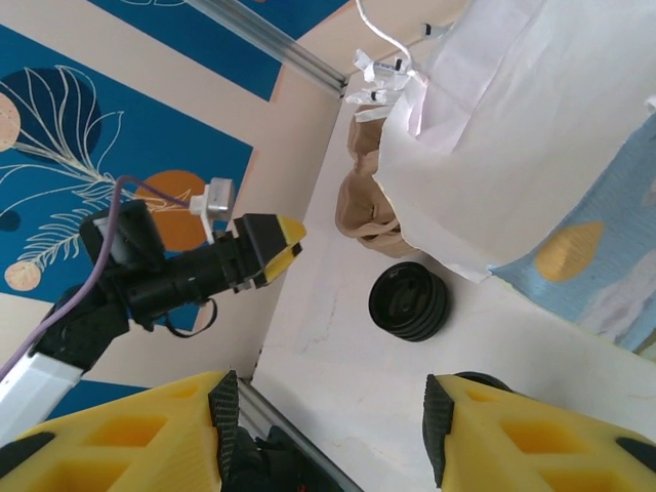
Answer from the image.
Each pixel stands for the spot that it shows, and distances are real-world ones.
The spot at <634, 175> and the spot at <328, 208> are 661 mm apart.
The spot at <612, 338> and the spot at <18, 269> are 806 mm apart.
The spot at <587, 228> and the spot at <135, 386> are 829 mm apart.
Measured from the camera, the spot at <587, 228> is 150 mm away.
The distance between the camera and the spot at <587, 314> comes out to 191 mm.
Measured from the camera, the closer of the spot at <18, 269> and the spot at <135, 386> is the spot at <18, 269>.
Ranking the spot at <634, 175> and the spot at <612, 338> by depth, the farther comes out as the spot at <612, 338>.
